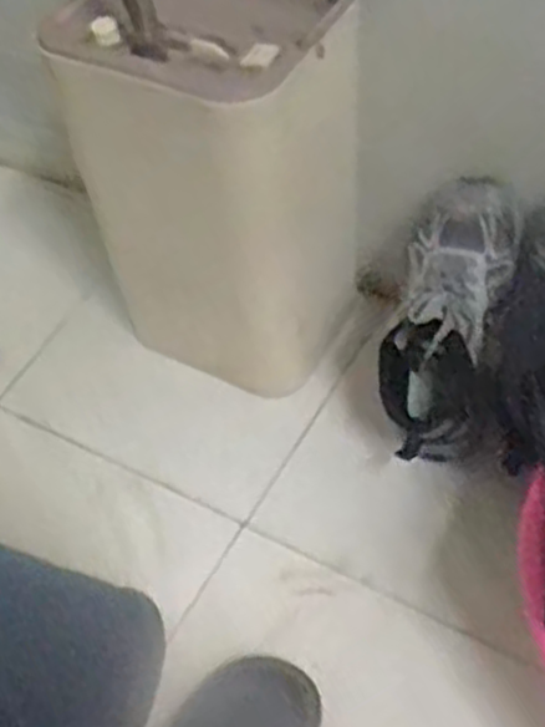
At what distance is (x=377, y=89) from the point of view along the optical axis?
2.575 feet

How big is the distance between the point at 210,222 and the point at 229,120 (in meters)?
0.13

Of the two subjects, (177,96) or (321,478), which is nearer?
(177,96)

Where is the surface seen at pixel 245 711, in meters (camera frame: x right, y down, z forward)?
(-0.021, 0.266, 0.722)

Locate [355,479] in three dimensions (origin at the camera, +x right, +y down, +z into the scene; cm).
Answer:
(7.5, 10.6, 86.9)

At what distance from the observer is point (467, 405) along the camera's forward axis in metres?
0.80

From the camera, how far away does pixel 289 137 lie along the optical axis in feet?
2.29

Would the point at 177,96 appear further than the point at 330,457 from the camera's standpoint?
No

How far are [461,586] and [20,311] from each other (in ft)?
1.96

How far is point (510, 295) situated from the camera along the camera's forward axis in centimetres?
81.7

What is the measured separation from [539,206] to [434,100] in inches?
4.86

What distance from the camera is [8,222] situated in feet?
3.81

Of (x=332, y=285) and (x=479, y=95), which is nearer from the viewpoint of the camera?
(x=479, y=95)

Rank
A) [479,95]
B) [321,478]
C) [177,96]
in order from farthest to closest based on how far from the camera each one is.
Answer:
[321,478] > [479,95] > [177,96]

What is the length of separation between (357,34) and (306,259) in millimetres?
184

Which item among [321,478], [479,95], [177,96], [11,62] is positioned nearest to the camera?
[177,96]

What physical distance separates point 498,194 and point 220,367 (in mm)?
303

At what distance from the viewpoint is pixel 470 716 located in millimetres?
741

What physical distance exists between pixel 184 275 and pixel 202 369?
10.9cm

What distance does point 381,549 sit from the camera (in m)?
0.82

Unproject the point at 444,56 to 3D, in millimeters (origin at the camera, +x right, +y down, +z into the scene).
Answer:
(131, -234, 744)

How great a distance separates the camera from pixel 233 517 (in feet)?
2.83

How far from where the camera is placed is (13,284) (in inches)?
44.38
